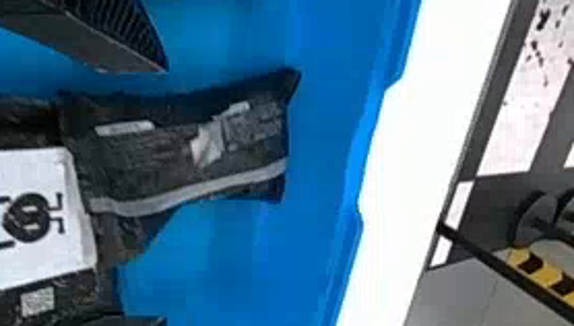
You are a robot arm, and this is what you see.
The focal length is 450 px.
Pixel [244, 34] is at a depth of 26.2 cm.
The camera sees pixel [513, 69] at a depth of 162.8 cm.
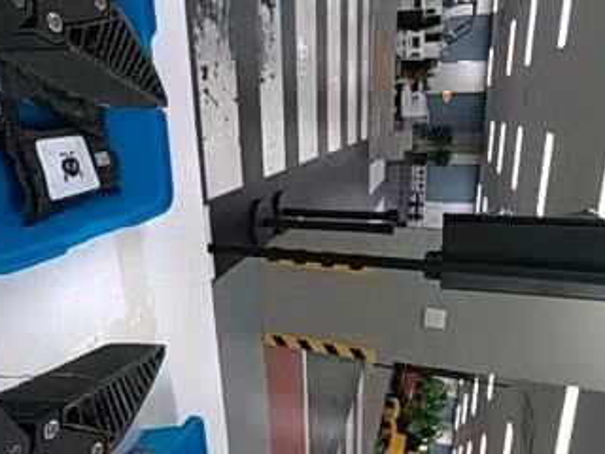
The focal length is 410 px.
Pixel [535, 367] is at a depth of 238.9 cm.
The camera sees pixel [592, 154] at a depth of 414.0 cm.
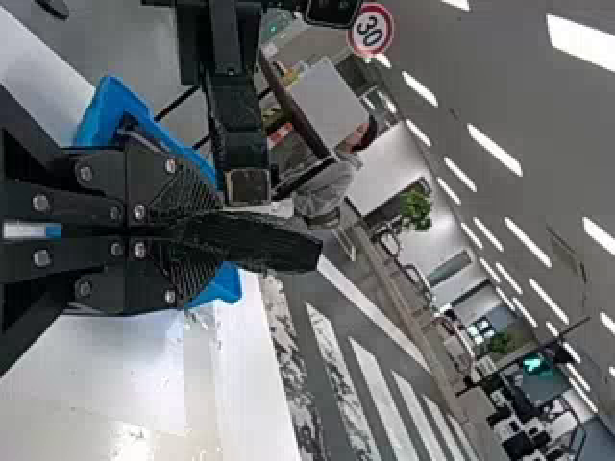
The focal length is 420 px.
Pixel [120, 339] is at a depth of 44.0 cm.
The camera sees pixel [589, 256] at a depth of 475.6 cm.
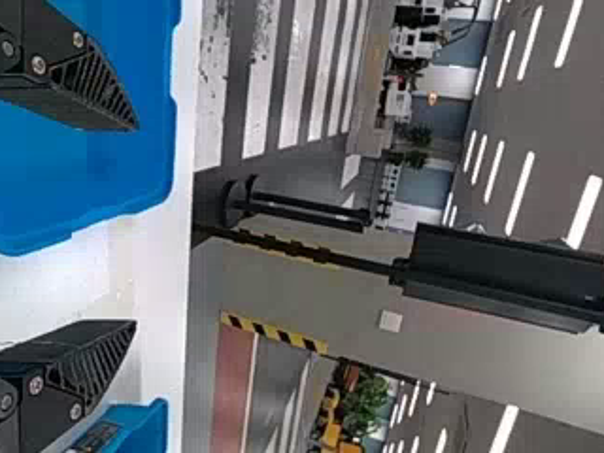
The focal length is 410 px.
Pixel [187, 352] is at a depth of 257.6 cm.
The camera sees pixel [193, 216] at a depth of 227.8 cm.
